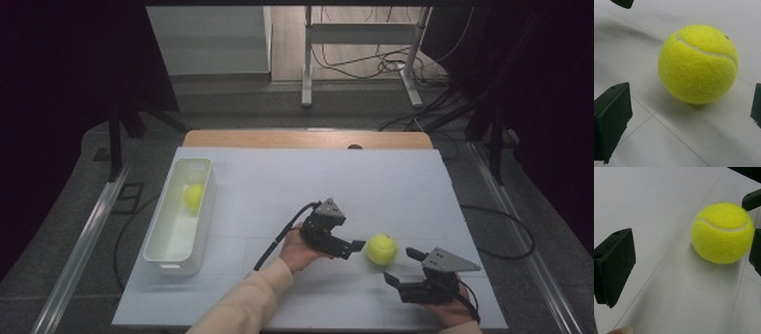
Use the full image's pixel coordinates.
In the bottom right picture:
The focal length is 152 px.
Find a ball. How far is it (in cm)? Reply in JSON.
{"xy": [723, 232], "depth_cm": 13.8}
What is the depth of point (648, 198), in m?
0.22
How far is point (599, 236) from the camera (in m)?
0.17
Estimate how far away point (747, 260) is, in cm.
20.2
